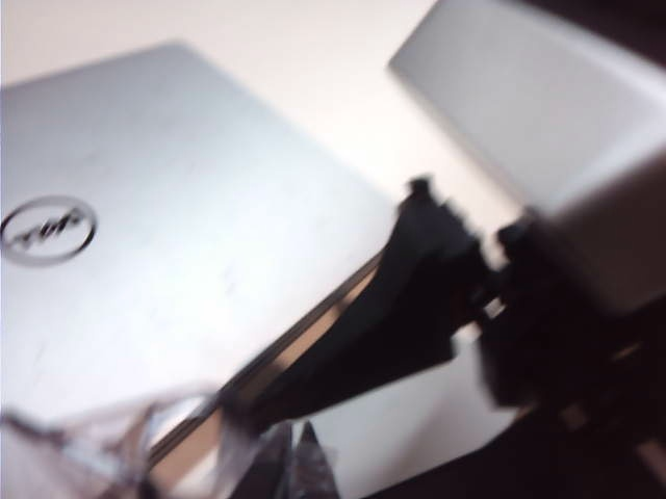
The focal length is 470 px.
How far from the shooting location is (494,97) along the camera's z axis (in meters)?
0.073

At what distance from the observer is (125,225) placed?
23.3 cm

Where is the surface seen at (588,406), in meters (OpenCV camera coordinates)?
(0.057, 0.036, 0.110)

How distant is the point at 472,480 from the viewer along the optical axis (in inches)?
4.35

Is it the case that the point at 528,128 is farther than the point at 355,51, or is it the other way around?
the point at 355,51

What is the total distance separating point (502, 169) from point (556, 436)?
0.227ft

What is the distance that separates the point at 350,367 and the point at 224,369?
69 millimetres

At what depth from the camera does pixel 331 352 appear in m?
0.151

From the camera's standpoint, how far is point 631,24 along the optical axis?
6.4 cm

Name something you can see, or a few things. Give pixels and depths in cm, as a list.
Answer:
- laptop lid (156,260): 22.4 cm

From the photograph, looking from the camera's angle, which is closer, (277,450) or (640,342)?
(277,450)

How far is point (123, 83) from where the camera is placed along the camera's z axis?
0.302 meters

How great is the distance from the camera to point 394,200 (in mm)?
293

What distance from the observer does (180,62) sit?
33.2cm

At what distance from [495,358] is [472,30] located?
0.314 ft

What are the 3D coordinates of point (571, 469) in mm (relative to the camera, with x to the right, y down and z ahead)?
(49, 46, 101)

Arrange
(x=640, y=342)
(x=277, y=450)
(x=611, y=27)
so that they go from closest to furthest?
(x=611, y=27)
(x=277, y=450)
(x=640, y=342)
